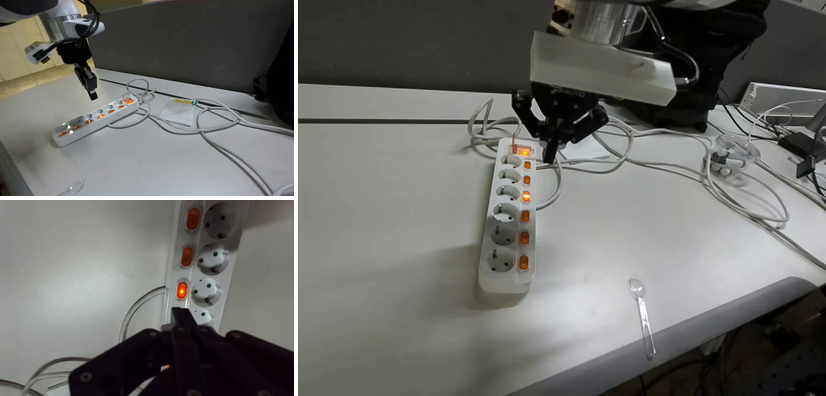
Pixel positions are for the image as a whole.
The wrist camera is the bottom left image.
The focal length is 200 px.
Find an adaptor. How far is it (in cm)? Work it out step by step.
Location: (198, 277)
Edges: (169, 256), (234, 265)
Apparent size = sqrt((234 - 169)**2 + (265 - 256)**2) = 66 px
Real size ~ 7.9 cm
Depth = focal length * real size / apparent size = 200 * 7.9 / 66 = 23.9 cm
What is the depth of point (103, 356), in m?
0.098
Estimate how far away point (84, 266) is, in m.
0.283
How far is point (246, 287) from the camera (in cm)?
30.1
